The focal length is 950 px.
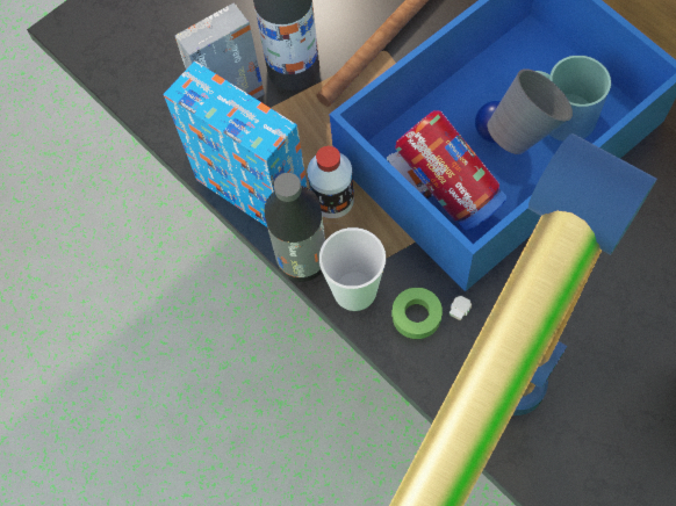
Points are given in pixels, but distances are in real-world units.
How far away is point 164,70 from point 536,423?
2.368ft

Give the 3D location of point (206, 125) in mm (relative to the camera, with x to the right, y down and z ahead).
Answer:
(-153, -147, 1109)

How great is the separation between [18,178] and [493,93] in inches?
50.16

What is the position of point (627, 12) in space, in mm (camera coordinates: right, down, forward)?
(455, -378, 1493)

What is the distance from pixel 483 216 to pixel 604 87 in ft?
0.814

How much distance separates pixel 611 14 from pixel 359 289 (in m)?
0.501

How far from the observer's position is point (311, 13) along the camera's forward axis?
49.13 inches

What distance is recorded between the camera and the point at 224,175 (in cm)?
121.4

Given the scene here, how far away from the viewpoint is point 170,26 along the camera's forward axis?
141.8cm

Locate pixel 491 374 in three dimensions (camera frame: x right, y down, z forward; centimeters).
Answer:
(9.5, 7.5, 58.6)

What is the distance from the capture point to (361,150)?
46.96 inches

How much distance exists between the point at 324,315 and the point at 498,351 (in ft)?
2.130

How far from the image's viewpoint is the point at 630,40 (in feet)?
4.082

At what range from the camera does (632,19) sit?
149.6cm

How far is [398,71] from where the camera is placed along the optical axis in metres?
1.230

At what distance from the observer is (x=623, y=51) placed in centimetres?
127.2

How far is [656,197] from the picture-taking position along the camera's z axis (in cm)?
126.8
